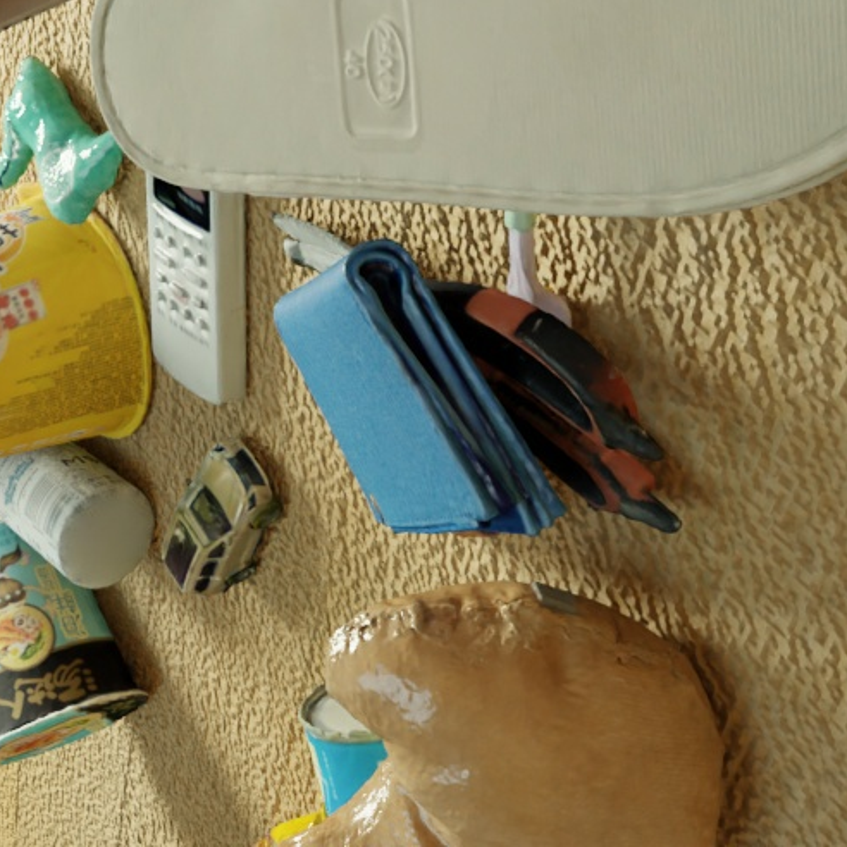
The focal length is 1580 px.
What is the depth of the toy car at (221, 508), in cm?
72.8
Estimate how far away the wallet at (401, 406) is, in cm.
54.0
